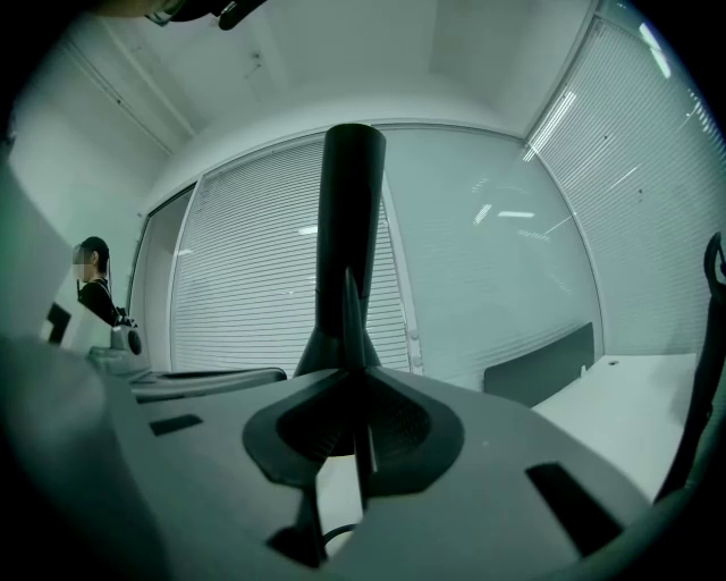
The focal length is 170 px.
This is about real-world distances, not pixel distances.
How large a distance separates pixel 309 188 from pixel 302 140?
461 millimetres

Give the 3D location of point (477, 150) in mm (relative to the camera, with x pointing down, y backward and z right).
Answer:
(-825, -745, 682)

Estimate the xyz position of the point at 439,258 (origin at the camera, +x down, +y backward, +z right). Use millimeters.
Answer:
(-114, -621, 294)

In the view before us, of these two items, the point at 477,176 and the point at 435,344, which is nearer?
the point at 435,344

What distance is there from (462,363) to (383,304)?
35.6 cm

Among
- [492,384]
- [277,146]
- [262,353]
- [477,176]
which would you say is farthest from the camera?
[277,146]

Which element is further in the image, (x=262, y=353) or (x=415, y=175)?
(x=415, y=175)

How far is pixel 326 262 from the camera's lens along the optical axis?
0.121 metres

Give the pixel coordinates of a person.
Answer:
[93,291]

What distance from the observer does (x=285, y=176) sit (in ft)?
2.590

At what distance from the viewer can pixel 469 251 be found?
0.616 m

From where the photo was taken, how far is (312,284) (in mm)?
651

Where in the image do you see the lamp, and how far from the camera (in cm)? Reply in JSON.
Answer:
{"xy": [349, 226], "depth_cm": 11.4}

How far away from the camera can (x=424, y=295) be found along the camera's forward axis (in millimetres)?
594

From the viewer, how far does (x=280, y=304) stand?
0.641 m

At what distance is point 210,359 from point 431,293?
3.324ft

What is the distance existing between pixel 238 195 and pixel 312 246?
0.634 meters

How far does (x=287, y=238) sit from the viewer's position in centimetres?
70.3

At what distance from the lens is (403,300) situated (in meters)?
0.586
